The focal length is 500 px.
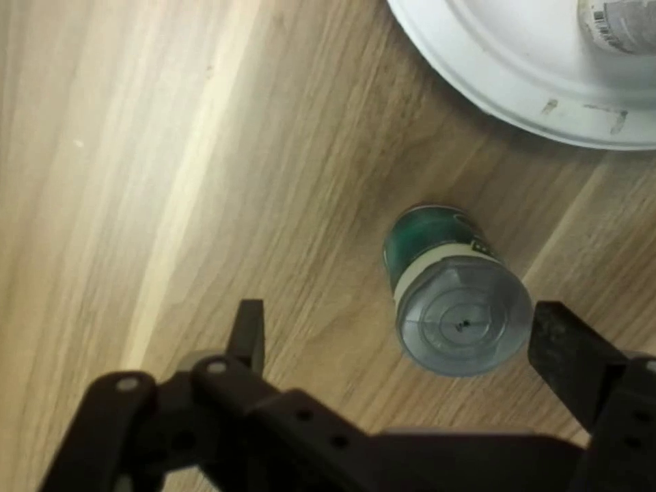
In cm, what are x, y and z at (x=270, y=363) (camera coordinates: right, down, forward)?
(-3.0, 6.1, 25.9)

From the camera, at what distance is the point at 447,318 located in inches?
6.69

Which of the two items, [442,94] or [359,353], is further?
[359,353]

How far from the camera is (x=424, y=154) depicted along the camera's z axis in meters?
0.214

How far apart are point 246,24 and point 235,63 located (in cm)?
1.5

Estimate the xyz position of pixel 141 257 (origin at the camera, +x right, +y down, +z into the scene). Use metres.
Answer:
(-0.090, 0.006, 0.237)

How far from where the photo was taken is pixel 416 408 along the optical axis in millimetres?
267

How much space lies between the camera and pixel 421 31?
0.178 metres

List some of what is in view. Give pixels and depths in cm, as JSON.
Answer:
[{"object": "grey lid", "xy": [462, 321], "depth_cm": 17.0}]

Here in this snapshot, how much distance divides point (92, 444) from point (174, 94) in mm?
157

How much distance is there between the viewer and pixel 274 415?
9.1 centimetres

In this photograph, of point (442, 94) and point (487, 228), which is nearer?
point (442, 94)

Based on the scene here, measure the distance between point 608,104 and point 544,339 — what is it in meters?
0.095

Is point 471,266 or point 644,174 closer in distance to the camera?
point 471,266

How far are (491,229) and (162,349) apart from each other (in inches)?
6.81

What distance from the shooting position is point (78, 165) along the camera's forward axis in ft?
0.724

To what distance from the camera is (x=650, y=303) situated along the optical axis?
9.40 inches

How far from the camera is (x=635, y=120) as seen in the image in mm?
188
